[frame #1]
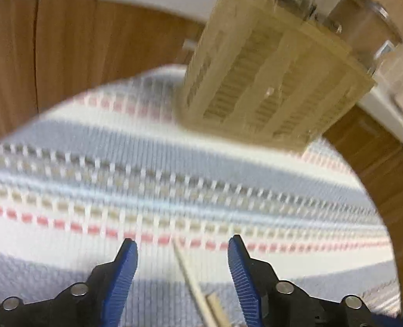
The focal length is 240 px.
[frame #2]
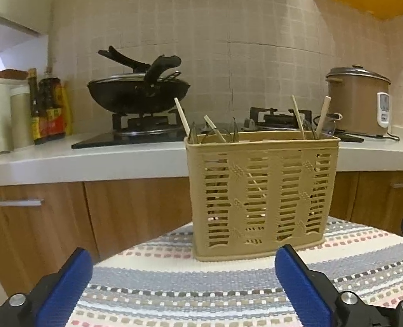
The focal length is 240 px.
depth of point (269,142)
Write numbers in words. Twenty-four centimetres.
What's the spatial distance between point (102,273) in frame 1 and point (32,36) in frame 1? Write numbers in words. Thirty-seven centimetres.
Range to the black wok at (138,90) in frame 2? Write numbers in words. Fifty-six centimetres.
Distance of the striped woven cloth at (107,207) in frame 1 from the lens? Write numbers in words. Seventeen centimetres.
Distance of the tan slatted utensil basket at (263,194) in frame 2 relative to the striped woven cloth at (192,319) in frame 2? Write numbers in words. Fifteen centimetres.
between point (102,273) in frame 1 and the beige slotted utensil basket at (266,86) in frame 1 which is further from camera The beige slotted utensil basket at (266,86) in frame 1.
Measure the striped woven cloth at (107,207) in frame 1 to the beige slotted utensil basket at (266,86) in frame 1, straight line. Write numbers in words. Seventeen centimetres.
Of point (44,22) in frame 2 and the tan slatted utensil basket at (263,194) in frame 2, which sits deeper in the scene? Point (44,22) in frame 2.
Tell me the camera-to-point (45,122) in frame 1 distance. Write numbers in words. Eighteen centimetres.
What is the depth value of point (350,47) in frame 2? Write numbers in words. Ninety-five centimetres.
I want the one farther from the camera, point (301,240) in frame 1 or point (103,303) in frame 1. Point (301,240) in frame 1.
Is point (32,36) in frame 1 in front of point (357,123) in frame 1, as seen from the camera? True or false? True.
